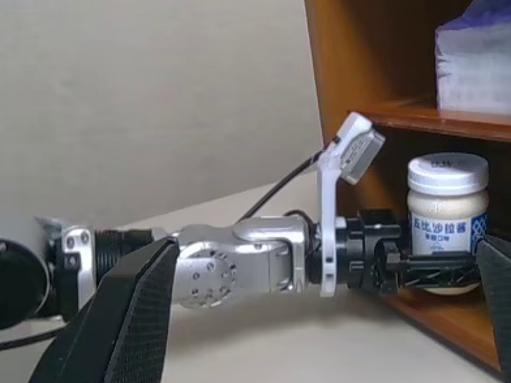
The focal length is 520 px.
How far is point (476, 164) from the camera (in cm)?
35.9
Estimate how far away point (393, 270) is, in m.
0.365
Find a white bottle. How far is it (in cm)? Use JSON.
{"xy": [446, 183], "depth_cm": 34.7}
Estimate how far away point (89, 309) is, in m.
0.079
